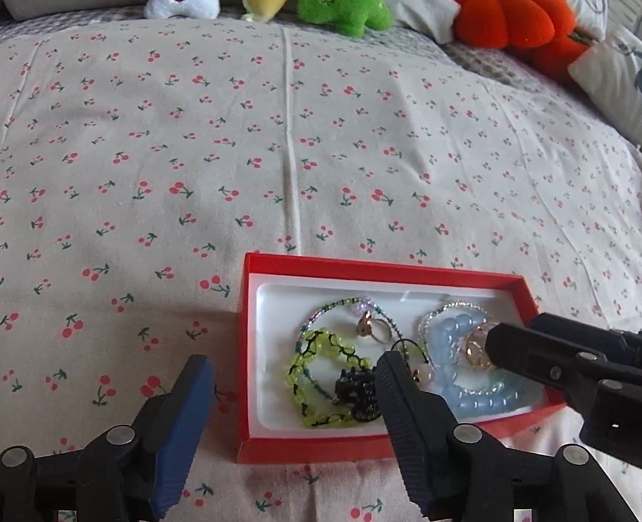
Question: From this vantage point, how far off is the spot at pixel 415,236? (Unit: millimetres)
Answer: about 294 millimetres

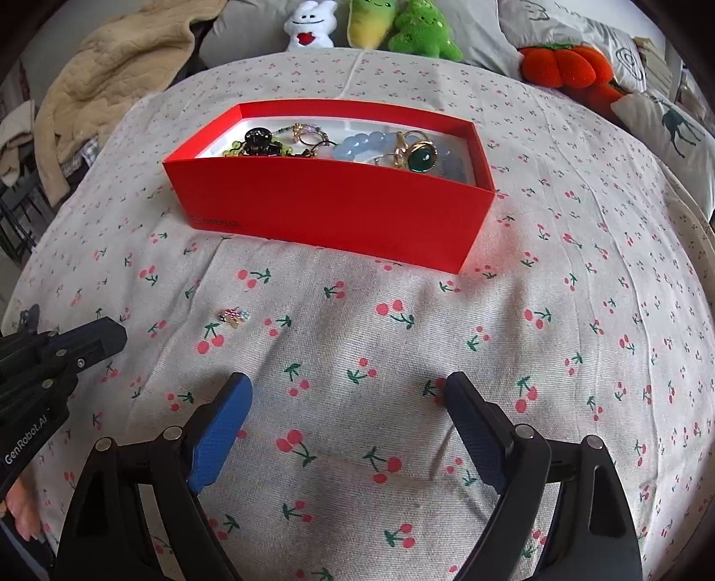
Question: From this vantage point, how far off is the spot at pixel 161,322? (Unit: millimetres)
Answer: about 130 millimetres

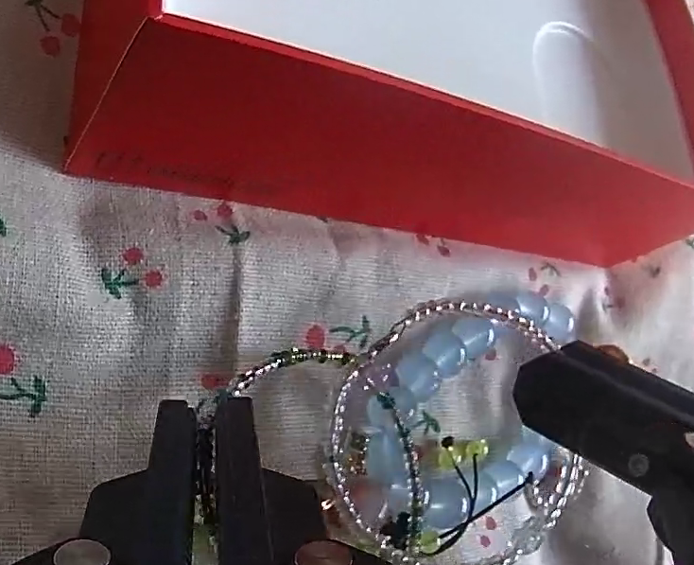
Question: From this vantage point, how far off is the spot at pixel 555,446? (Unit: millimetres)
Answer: about 195 millimetres

